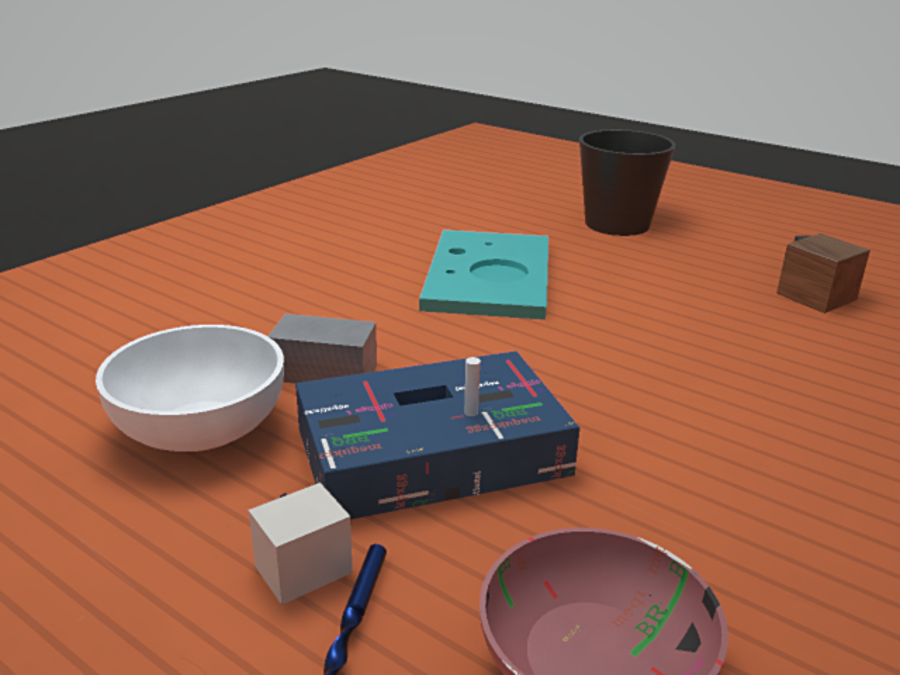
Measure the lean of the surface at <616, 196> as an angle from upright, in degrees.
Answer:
9
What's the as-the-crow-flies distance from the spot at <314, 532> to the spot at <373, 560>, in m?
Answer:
0.03
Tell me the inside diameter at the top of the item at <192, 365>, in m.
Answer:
0.09
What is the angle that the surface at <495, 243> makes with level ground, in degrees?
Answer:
1
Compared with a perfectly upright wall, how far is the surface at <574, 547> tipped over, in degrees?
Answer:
20
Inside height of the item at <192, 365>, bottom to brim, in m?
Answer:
0.04
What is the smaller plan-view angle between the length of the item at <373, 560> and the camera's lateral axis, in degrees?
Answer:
79
